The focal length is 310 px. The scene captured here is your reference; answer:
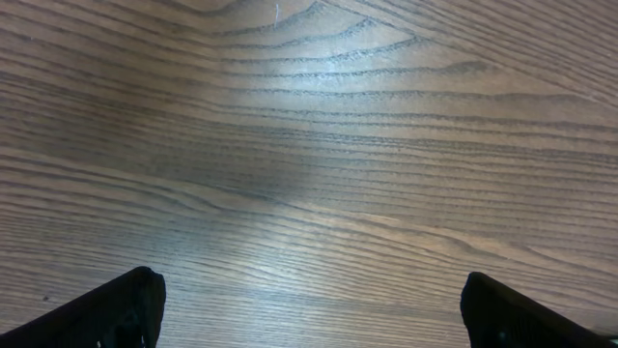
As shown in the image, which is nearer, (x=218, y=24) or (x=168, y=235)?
(x=218, y=24)

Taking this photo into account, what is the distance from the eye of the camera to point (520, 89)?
213 millimetres

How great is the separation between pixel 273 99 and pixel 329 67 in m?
0.039

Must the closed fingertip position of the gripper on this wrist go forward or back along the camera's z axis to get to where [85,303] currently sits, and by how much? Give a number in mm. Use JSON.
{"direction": "back", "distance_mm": 26}

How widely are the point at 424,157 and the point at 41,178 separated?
0.779ft

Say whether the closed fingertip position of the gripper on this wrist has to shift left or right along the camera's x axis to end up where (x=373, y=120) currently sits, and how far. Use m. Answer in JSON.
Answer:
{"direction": "right", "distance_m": 0.042}

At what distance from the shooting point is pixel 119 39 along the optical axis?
0.541 feet

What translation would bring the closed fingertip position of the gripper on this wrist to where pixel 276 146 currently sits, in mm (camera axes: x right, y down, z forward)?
(-20, -51, 102)

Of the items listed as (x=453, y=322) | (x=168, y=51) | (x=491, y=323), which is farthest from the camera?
(x=453, y=322)

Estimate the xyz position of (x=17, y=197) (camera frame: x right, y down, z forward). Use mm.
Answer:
(-169, 13, 180)

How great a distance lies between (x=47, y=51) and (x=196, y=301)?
0.569 ft

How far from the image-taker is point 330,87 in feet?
0.629

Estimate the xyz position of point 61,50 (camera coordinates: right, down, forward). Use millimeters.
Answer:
(-130, -65, 162)

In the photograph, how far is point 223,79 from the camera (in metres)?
0.180

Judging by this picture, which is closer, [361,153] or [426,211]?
[361,153]

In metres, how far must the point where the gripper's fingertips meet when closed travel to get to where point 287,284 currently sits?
0.143

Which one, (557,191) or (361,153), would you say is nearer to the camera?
(361,153)

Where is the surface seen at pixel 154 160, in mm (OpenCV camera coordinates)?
(-93, -8, 187)

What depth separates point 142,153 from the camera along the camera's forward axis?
7.25 inches

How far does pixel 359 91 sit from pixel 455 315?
210 mm

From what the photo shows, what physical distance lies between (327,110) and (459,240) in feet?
0.482

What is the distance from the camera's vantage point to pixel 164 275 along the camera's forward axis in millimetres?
210

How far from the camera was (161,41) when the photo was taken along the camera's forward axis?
168 millimetres

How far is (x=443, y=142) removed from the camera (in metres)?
0.216

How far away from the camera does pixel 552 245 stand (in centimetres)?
26.2

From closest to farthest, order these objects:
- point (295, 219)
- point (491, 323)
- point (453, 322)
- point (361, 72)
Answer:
point (491, 323) < point (361, 72) < point (295, 219) < point (453, 322)

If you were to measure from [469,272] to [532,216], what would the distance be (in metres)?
0.067
